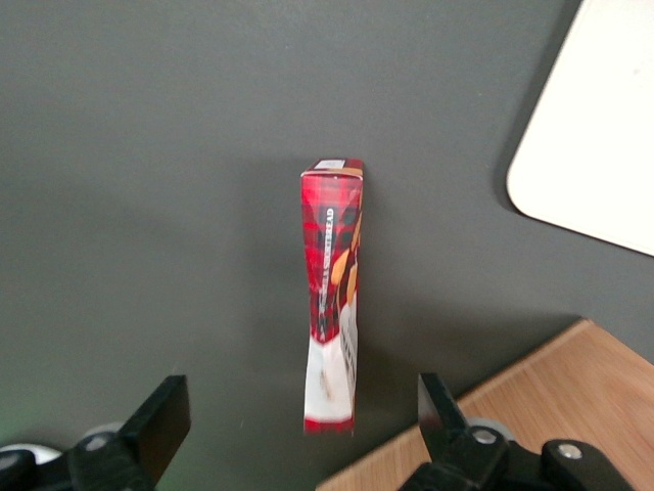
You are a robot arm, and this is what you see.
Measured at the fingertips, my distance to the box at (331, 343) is 5in.
